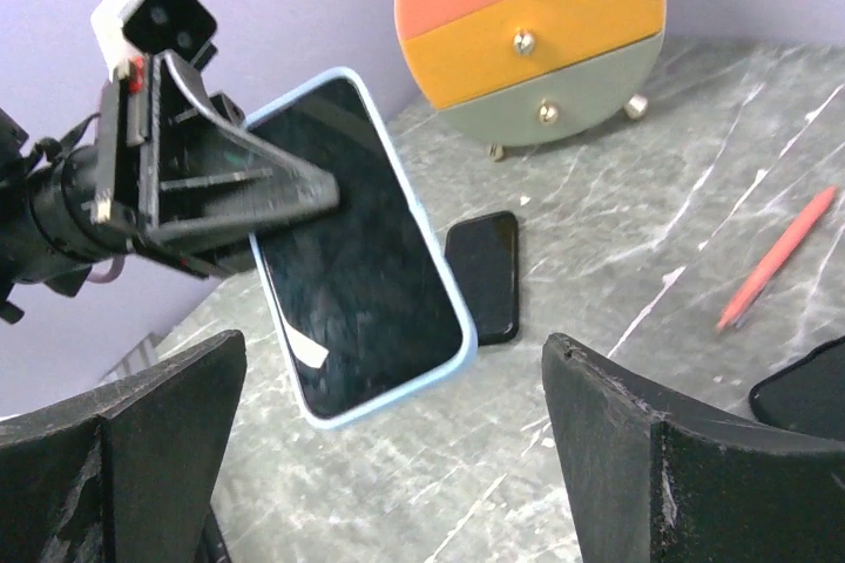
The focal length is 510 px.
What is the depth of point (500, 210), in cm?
54.1
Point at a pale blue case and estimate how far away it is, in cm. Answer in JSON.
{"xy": [461, 360], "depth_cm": 18.4}
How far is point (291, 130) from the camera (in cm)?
23.4
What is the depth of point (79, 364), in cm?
69.4
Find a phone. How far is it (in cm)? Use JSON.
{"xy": [369, 310], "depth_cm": 20.2}
